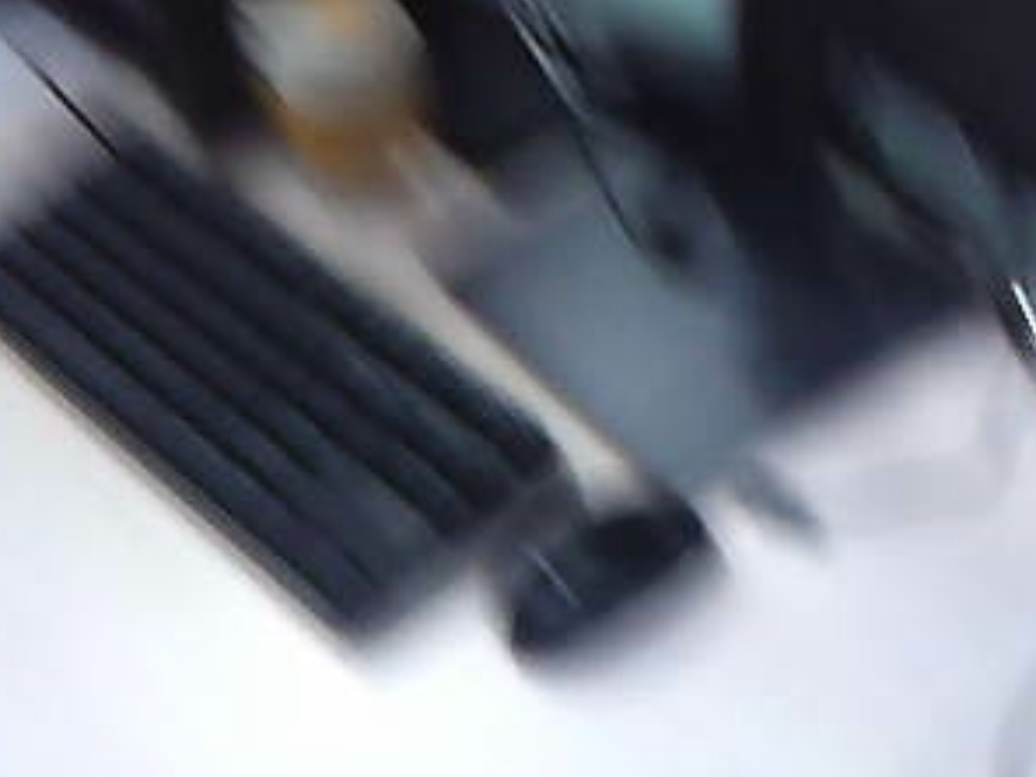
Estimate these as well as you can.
* **the keyboard measured width:** 14.0 centimetres
* **the mouse depth estimate:** 71.7 centimetres
